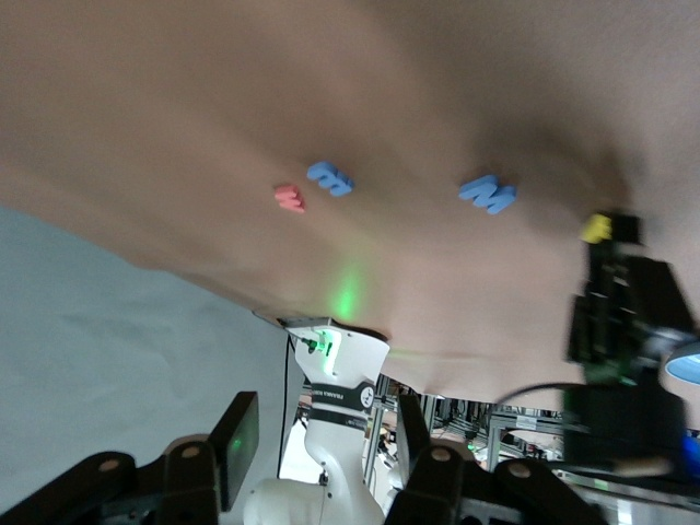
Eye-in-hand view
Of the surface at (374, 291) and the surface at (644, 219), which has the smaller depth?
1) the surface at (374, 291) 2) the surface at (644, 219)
2
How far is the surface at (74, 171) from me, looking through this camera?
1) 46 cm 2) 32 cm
1
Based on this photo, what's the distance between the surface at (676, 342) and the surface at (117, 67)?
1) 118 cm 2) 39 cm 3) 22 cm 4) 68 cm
2
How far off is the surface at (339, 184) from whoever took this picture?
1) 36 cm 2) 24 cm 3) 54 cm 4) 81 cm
1
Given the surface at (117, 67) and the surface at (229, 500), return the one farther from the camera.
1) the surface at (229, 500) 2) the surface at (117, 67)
2
